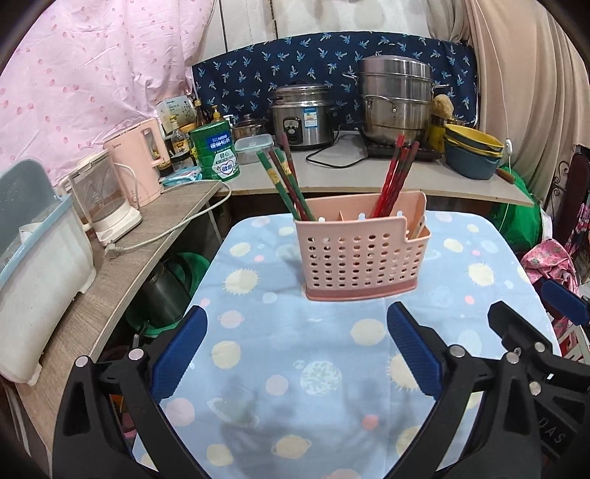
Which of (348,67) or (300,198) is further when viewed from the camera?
(348,67)

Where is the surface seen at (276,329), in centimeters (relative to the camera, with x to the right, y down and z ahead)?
(-2.7, 13.2, 31.2)

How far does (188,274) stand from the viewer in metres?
0.667

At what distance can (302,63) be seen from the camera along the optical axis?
811mm

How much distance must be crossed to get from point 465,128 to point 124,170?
1.165 m

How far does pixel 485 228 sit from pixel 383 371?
44.7 cm

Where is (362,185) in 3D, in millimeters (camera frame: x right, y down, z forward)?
(175, -140, 561)

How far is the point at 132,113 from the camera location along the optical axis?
0.603 m

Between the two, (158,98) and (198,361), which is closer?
(198,361)

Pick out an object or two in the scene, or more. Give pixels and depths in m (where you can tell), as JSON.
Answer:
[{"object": "green tin", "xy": [216, 151], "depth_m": 0.609}, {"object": "blender jug", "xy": [103, 195], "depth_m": 0.517}, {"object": "blue dotted tablecloth", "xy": [316, 372], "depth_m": 0.252}, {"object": "rice cooker", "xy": [301, 118], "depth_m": 0.732}, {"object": "pink kettle", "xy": [138, 162], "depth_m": 0.516}, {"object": "white bin", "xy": [37, 265]}]

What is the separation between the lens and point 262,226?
532mm

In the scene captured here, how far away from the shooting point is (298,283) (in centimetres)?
37.9

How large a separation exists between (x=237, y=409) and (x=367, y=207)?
326 millimetres

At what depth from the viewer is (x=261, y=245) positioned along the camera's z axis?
0.475 m

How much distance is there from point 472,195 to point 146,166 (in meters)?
0.960

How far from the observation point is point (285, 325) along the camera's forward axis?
1.037ft

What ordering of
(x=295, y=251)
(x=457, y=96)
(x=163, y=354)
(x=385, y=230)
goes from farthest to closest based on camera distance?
1. (x=457, y=96)
2. (x=295, y=251)
3. (x=385, y=230)
4. (x=163, y=354)

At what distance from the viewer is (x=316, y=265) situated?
305mm
